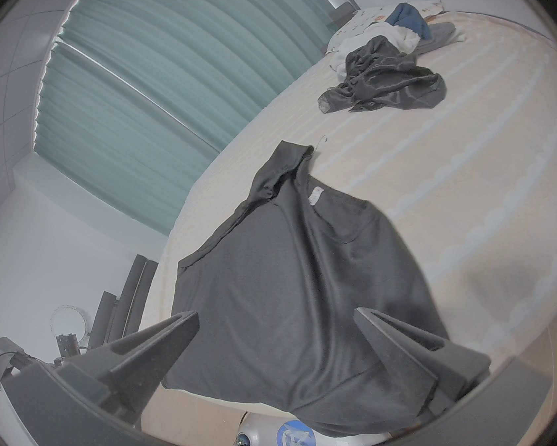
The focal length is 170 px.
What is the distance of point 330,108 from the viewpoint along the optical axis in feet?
1.19

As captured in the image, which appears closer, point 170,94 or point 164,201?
point 170,94

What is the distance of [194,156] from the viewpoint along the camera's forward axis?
1.62 metres

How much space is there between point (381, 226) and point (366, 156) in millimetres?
127

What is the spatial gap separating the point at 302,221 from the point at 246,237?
13.3 cm

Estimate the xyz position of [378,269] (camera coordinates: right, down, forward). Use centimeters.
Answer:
(9.5, 4.3, 14.6)

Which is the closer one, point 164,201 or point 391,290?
point 391,290

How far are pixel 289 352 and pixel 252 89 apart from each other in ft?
5.65

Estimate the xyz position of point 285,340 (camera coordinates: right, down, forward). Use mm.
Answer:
(9, 132, 169)

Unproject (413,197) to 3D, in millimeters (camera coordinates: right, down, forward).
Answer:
(148, -28, 157)

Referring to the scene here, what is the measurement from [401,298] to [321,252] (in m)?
0.10

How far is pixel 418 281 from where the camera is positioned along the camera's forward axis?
11.3cm

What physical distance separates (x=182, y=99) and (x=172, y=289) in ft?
5.20

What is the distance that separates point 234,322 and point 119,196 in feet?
8.61

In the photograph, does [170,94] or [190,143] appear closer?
[170,94]

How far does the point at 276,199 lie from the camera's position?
0.31 m

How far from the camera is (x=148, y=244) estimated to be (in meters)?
2.08

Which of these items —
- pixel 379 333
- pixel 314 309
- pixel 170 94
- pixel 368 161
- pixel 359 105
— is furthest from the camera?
pixel 170 94

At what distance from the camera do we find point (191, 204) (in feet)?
3.38

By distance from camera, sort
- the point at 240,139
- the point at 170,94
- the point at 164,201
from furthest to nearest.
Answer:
the point at 164,201
the point at 170,94
the point at 240,139

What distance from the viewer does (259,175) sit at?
0.36m

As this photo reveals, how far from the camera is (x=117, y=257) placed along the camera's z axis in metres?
1.66

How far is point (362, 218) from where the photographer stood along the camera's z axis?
184 mm
